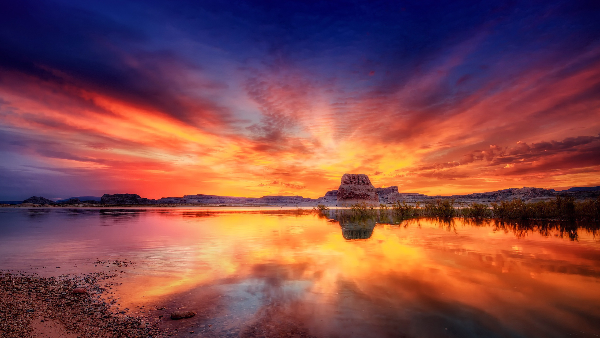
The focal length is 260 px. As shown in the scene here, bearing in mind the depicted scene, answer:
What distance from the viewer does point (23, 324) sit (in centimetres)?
477

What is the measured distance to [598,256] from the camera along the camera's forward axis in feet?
34.8

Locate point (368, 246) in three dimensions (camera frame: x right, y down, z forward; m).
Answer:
(3.51, 3.94, 13.07)

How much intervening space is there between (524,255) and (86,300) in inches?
608

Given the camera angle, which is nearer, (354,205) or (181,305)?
(181,305)

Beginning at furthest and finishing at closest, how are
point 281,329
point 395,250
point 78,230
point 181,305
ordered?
point 78,230 > point 395,250 > point 181,305 > point 281,329

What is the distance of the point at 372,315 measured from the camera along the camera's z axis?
533 cm

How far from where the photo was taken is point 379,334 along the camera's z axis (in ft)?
15.0

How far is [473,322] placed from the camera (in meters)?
5.07

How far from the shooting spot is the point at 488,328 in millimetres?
4824

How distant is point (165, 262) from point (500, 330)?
1053 cm

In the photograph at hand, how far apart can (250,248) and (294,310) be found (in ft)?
25.5

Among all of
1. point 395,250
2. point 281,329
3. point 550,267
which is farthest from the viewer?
point 395,250

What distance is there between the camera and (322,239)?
15.6m

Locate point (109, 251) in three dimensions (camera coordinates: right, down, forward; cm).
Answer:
(-913, 393, 1224)

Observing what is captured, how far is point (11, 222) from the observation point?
995 inches

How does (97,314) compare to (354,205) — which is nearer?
(97,314)

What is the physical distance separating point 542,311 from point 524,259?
19.1 feet

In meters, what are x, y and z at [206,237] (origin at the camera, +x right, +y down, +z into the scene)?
(-6.10, 4.46, 16.72)

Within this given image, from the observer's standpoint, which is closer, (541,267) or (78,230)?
(541,267)

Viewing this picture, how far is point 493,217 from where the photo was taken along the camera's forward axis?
32375 mm

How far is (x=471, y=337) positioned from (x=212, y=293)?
5.71m

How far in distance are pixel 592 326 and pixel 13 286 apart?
13.6 meters
